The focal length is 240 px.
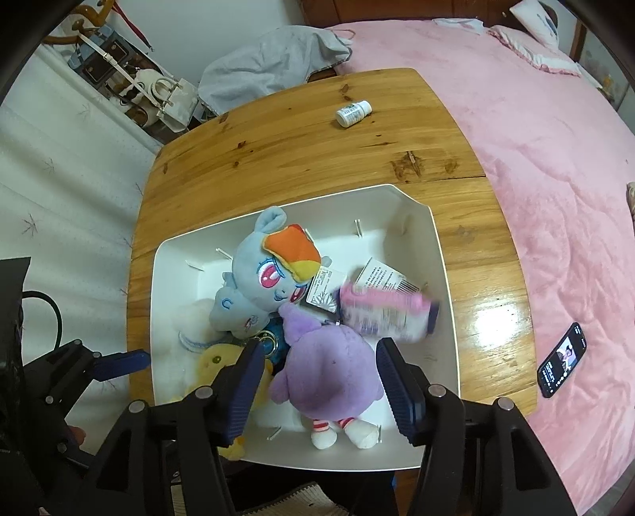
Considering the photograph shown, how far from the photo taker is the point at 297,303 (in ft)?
0.831

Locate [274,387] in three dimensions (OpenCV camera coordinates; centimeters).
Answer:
(-4.1, 9.3, 19.6)

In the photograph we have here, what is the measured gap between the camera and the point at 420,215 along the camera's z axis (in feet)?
0.682

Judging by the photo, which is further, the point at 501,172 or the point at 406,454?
the point at 501,172

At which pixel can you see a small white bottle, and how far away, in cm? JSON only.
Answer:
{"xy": [353, 113], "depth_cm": 30.8}

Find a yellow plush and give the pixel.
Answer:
(214, 365)

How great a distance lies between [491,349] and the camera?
0.720 ft

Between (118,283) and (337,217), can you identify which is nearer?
(337,217)

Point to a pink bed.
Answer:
[556, 159]

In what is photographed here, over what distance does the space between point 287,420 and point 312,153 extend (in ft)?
1.208

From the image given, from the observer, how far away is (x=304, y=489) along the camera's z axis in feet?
0.689

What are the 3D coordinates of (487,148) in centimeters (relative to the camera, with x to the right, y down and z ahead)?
(36.8, -29.3, 39.1)

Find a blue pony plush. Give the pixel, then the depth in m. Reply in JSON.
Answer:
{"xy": [262, 274], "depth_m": 0.212}

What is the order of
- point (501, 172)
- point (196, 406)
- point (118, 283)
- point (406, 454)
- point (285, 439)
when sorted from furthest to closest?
point (118, 283), point (501, 172), point (285, 439), point (406, 454), point (196, 406)

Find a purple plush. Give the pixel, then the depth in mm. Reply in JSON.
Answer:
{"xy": [330, 369], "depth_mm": 190}

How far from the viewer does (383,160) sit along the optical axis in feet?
0.999

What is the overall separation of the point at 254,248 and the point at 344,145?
229mm

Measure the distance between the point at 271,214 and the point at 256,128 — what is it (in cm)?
29.2

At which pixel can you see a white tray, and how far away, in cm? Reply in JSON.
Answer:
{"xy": [416, 255], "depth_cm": 24.4}

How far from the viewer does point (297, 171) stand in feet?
1.098

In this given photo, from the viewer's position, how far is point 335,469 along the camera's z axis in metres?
0.156

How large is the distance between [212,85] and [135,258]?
2.251ft

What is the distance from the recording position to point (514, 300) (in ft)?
0.732
